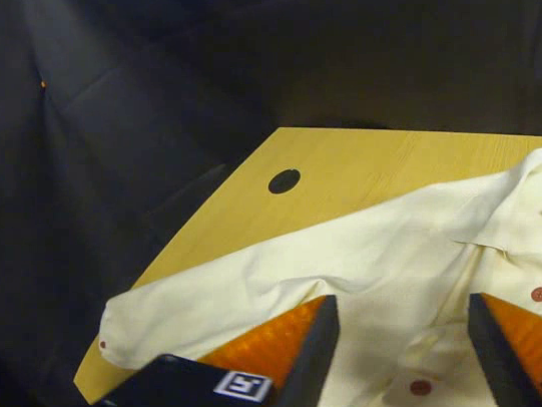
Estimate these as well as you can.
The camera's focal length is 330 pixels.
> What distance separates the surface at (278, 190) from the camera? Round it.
45 centimeters
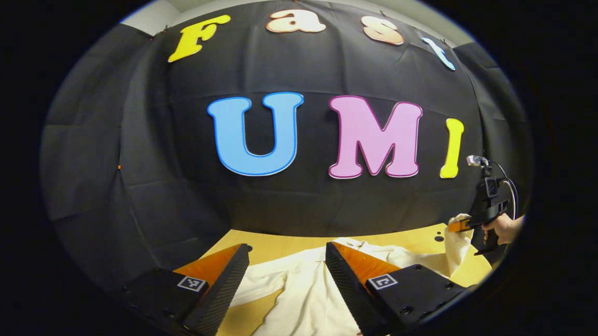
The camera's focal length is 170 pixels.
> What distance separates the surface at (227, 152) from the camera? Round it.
53 centimeters
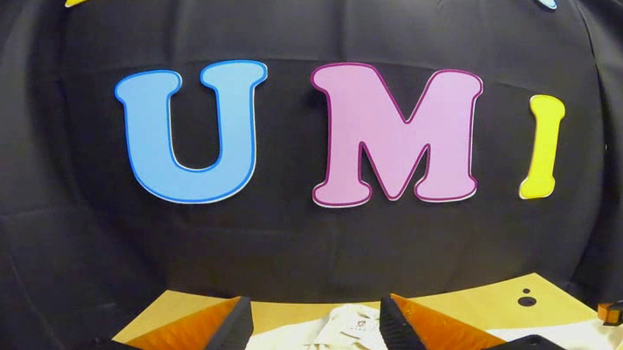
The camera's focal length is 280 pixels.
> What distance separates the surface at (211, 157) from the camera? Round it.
51 centimeters
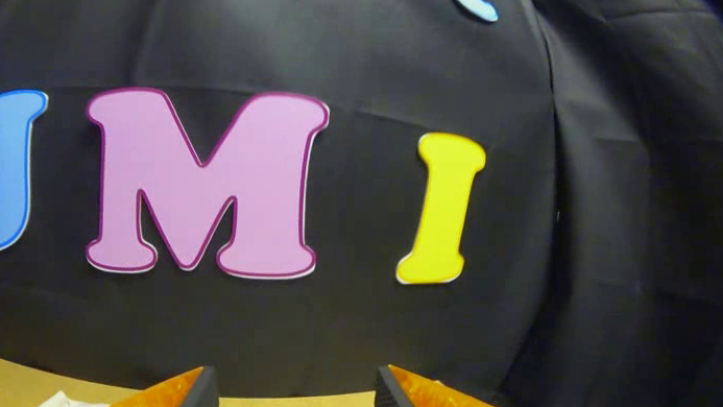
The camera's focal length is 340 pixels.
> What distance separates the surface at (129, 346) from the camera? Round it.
42 centimeters
